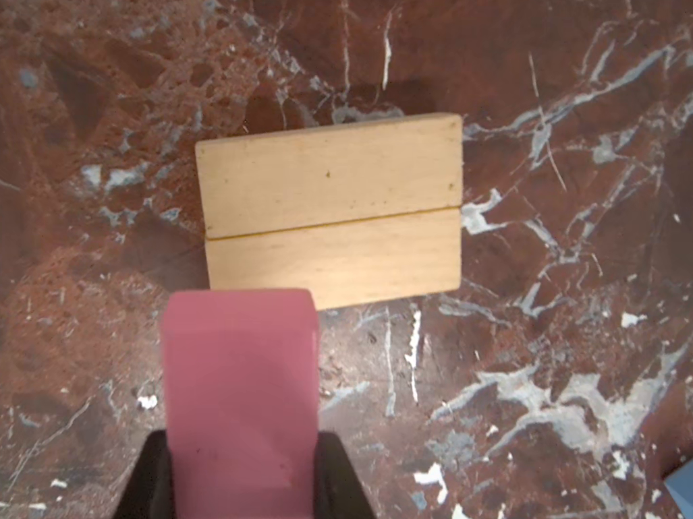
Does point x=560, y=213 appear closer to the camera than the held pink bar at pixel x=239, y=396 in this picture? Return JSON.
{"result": false}

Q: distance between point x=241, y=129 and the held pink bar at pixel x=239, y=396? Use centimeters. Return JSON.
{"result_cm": 8}

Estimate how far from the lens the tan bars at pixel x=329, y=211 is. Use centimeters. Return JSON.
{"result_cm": 13}

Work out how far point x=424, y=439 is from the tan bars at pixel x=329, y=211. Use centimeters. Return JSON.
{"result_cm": 10}

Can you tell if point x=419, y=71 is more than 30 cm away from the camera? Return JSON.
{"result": false}

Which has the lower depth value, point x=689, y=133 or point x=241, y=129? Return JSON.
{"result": "point x=241, y=129"}

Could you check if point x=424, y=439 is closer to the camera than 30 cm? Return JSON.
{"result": true}

